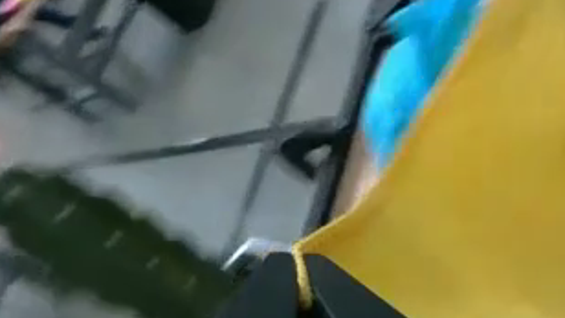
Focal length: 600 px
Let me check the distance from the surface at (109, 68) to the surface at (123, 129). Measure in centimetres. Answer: about 43.9 centimetres
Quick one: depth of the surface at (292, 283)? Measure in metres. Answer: about 0.090 metres
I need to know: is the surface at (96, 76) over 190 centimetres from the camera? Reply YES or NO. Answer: YES
